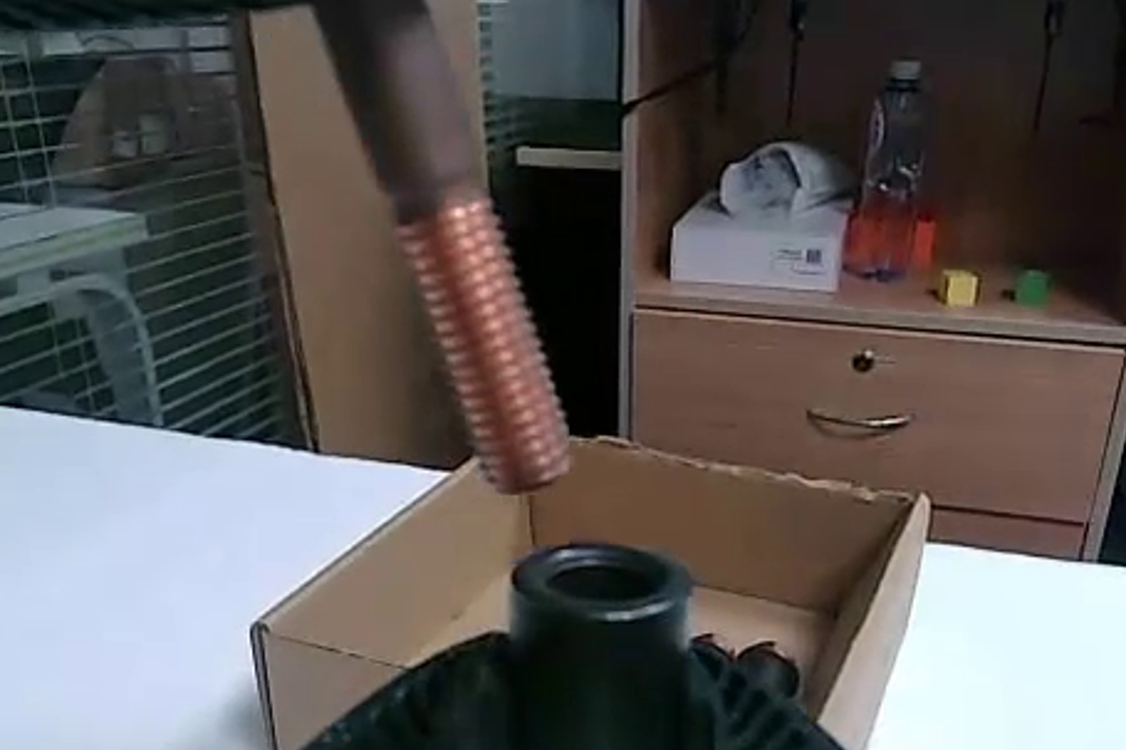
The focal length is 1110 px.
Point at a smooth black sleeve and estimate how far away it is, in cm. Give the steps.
Pixel: (602, 657)
Edge pixels: (516, 727), (686, 731)
Size in pixels = √((686 − 516)² + (731 − 727)²) = 170 px
True size ≈ 2.0 cm
Distance = focal length × true size ÷ size in pixels = 1110 × 2.0 ÷ 170 = 13.1 cm
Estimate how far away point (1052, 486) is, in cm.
139.7
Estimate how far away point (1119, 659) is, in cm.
41.6
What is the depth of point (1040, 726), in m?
0.38
